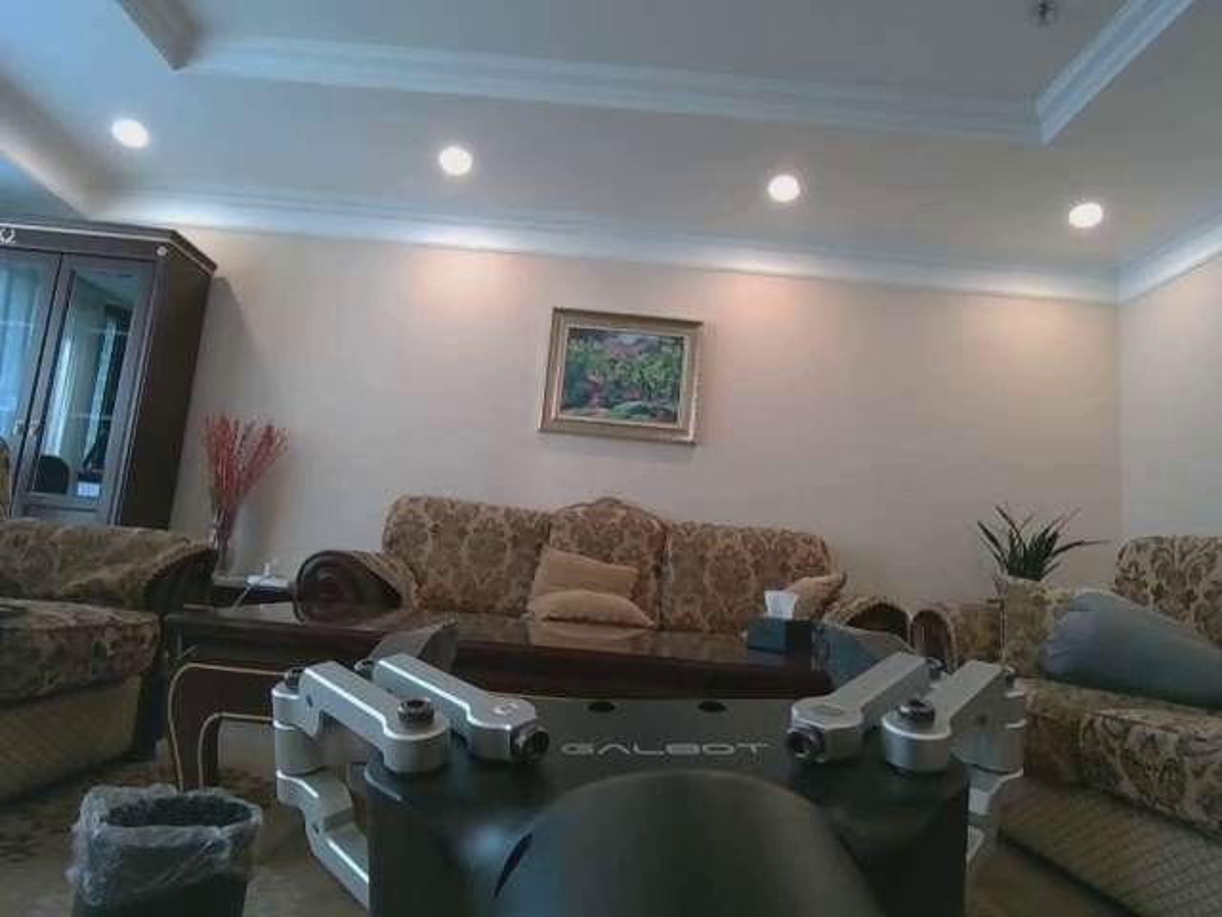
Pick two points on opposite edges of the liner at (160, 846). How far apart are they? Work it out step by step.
Actual span ≈ 23.6 cm
Opposite edges: (73, 846), (254, 846)
Span in the image = 254 − 73 = 181 px
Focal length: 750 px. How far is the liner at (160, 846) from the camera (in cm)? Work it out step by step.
Distance from the camera = focal length × actual span ÷ span in the image = 750 × 23.6 ÷ 181 = 97.8 cm
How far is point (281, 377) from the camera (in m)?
3.84
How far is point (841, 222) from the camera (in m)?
3.77
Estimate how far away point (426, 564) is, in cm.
336.5
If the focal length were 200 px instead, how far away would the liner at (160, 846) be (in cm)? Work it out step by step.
Distance from the camera = focal length × actual span ÷ span in the image = 200 × 23.6 ÷ 181 = 26.1 cm
